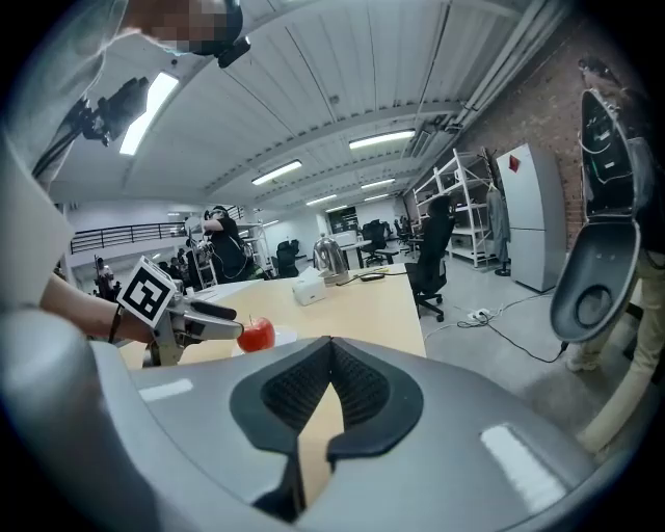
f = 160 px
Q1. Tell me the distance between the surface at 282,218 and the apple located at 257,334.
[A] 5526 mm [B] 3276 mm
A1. A

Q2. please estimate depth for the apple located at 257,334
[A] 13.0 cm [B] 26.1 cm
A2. B

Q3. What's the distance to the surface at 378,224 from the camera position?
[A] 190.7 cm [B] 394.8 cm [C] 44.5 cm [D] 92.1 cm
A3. B

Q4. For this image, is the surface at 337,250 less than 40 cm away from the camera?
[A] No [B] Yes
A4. A

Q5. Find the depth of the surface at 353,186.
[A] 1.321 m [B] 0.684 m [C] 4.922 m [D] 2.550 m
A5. C

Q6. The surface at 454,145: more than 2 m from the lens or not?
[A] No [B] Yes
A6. B

